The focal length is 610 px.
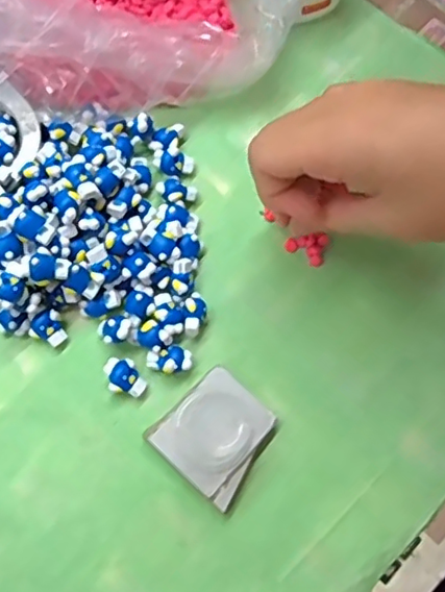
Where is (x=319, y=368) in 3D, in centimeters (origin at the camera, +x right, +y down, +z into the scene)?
(4.8, 3.6, 31.9)

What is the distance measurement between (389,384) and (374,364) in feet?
0.038

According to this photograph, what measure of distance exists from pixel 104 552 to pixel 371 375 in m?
0.155

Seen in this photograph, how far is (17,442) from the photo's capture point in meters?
0.287

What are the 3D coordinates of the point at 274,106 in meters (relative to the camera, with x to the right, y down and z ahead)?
(0.030, -0.111, 0.356)

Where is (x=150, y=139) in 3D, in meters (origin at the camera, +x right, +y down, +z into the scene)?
(-0.040, -0.087, 0.329)

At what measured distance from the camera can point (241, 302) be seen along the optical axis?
1.050 feet

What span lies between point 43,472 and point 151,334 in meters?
0.083

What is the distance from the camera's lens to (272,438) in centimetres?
30.3

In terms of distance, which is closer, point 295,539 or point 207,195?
point 295,539

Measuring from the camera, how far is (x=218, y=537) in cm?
28.8

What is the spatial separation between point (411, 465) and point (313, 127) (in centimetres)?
16.9

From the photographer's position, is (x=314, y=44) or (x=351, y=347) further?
(x=314, y=44)

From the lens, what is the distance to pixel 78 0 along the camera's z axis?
29.4cm

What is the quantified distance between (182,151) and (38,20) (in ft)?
0.342

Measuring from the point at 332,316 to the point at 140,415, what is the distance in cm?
11.2

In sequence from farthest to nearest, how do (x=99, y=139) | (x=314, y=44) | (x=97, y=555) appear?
(x=314, y=44)
(x=99, y=139)
(x=97, y=555)

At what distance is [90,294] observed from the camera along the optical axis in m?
0.292

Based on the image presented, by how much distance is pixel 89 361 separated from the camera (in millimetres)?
301

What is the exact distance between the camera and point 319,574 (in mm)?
287

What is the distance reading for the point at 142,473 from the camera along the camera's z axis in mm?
292

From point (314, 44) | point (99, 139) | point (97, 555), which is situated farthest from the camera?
point (314, 44)

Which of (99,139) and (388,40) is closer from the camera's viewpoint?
(99,139)
